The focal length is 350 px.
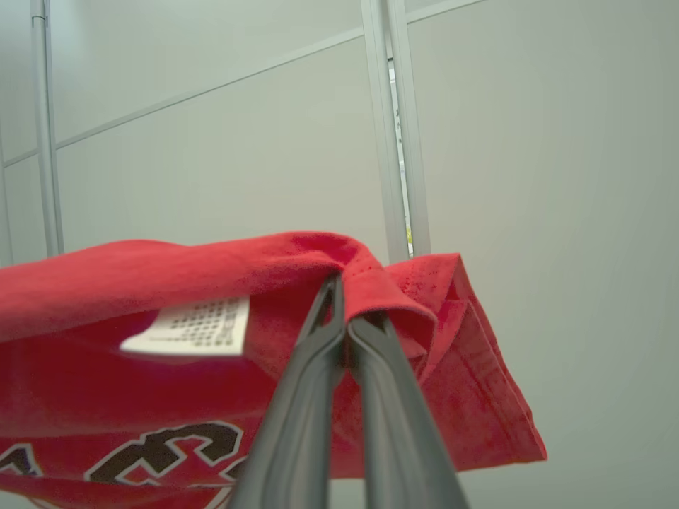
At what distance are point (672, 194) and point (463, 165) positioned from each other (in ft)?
0.977

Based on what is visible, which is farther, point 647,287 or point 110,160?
point 110,160

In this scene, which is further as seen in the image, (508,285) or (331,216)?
(331,216)

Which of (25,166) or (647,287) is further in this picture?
(25,166)

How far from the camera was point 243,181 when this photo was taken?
0.723 m

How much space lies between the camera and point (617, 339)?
1.711 feet

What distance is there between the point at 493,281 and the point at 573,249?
0.127 meters

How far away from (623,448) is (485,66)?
642 millimetres

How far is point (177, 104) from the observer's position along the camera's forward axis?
2.531ft

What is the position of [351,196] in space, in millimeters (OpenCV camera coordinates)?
(23, -108, 650)

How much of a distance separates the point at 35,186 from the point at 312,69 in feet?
2.750

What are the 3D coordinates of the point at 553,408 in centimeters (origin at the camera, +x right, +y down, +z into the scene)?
(34.2, 24.6, 55.2)

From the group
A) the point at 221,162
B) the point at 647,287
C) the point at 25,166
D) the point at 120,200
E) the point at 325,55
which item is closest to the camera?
the point at 647,287

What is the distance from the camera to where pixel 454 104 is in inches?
23.09

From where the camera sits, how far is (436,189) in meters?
0.601

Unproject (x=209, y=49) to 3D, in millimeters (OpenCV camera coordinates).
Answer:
(-283, -446, 738)

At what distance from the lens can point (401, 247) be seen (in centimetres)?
62.4

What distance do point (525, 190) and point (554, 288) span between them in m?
0.161

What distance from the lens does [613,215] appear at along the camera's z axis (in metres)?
0.519

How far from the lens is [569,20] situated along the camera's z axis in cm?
52.6

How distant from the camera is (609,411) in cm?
52.7

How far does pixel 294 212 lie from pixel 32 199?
79.8cm

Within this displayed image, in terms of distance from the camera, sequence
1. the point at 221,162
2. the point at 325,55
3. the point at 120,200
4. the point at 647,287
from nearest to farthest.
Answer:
the point at 647,287 → the point at 325,55 → the point at 221,162 → the point at 120,200
